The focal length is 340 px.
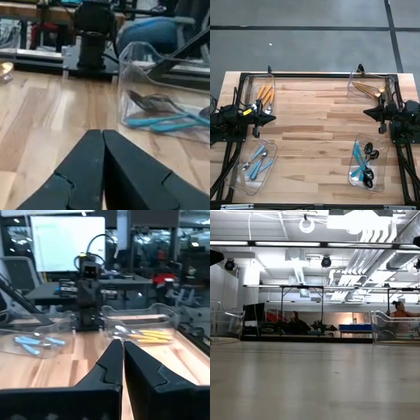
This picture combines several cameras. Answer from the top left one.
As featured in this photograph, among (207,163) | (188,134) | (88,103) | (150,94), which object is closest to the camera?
(207,163)

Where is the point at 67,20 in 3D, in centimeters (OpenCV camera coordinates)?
(-19.7, -43.5, 174.0)

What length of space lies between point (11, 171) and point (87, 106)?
234 mm

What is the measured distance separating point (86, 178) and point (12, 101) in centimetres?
54.9

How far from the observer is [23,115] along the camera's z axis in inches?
21.81

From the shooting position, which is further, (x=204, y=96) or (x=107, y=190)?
(x=204, y=96)

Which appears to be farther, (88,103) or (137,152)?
(88,103)

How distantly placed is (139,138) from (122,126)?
4.3cm

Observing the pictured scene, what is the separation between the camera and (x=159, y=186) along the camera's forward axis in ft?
0.231

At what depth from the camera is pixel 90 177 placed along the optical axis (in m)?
0.073

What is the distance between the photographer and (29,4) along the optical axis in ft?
5.868

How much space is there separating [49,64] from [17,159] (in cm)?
37.2

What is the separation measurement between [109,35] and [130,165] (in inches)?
26.63

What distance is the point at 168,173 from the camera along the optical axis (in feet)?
0.253

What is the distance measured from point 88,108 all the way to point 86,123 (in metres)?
0.059

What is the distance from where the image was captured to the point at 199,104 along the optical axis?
694mm

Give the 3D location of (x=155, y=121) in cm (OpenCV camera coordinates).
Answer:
(8.1, 2.6, 58.2)

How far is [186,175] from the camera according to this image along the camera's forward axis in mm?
456

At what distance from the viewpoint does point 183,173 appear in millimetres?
461

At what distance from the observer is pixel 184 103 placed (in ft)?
2.262

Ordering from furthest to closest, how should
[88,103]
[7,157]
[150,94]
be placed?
[150,94]
[88,103]
[7,157]

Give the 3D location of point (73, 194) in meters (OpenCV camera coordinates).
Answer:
(-0.006, 0.017, 0.066)
